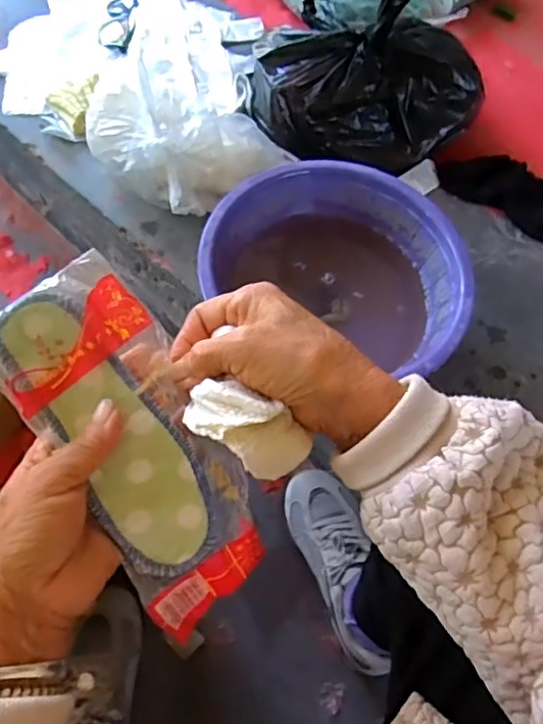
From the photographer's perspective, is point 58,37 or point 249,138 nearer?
point 249,138

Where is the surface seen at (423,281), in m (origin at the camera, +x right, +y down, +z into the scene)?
(0.182, -0.097, 0.703)

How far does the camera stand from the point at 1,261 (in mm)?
929

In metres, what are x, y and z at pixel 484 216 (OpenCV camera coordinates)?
(0.297, -0.202, 0.810)

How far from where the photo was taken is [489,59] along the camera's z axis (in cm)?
94.5

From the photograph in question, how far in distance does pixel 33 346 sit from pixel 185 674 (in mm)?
547

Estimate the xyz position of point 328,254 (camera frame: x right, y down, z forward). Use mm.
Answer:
(68, -128, 703)

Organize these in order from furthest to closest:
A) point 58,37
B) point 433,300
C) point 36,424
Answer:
1. point 58,37
2. point 433,300
3. point 36,424

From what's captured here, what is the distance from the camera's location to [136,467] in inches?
12.85

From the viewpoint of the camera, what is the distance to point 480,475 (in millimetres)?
275

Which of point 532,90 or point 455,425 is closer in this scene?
point 455,425

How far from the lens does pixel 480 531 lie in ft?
0.905

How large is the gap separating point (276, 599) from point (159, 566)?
45.8 centimetres

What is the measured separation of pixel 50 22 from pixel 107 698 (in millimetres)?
928

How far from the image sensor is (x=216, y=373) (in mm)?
314

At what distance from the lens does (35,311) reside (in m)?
0.314

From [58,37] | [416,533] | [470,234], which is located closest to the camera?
[416,533]

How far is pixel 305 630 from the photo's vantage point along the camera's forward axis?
0.734 meters

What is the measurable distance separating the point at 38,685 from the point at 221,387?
0.520ft

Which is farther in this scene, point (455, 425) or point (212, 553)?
point (212, 553)

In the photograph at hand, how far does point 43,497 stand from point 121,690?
0.464m

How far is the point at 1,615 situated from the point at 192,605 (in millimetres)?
104

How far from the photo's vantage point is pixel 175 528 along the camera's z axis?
0.329 m
